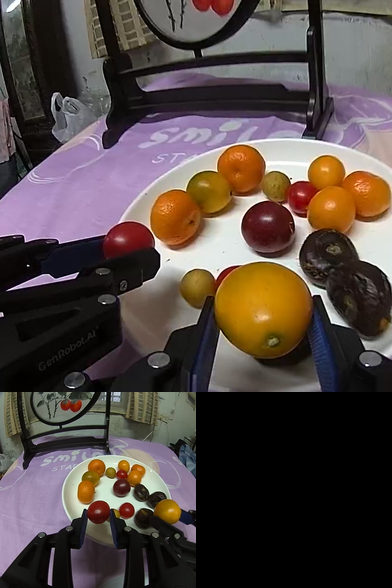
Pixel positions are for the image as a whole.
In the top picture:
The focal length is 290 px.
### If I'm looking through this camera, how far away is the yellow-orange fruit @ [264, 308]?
0.09 meters

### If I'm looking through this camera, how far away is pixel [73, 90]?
1.49 meters

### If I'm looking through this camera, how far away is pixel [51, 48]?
1.24 meters

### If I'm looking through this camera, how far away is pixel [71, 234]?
0.31 meters

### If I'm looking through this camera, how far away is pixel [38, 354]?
0.06 meters

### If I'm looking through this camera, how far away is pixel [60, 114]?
1.17 meters

